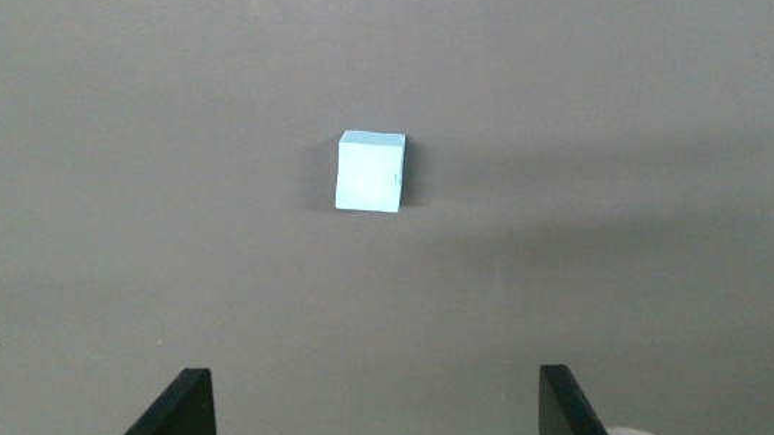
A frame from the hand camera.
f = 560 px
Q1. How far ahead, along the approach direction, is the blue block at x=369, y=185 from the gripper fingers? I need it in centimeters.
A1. It's 34.3 cm.

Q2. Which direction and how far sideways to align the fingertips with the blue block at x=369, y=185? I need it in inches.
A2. My estimate is 1.2 in to the left.

